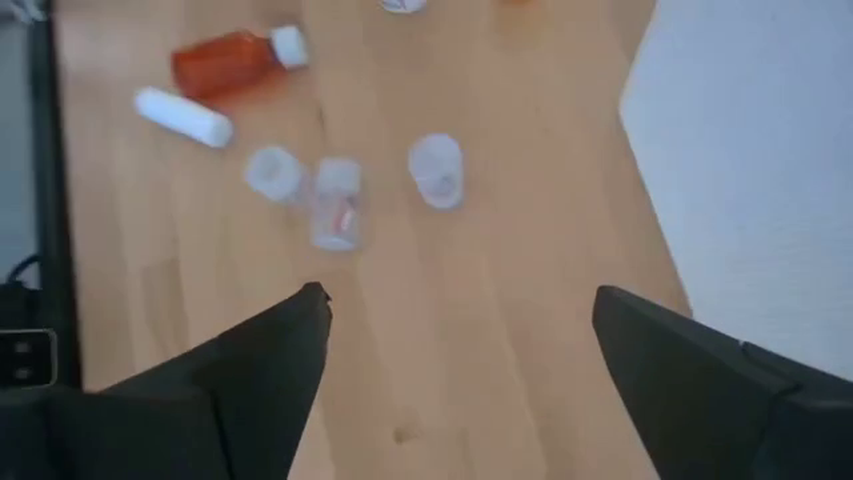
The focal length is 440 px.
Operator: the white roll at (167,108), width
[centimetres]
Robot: Side to side, the width of the white roll at (167,108) is about 2.6 cm.
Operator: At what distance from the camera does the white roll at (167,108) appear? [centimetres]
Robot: The distance between the lens and the white roll at (167,108) is 33.7 cm.
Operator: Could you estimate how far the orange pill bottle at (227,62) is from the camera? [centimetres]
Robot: The distance between the lens and the orange pill bottle at (227,62) is 33.9 cm.
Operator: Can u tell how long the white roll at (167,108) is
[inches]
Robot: End to end, the white roll at (167,108) spans about 3.2 in.
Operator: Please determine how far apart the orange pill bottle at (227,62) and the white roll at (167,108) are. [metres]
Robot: The Euclidean distance from the orange pill bottle at (227,62) to the white roll at (167,108) measures 0.059 m.
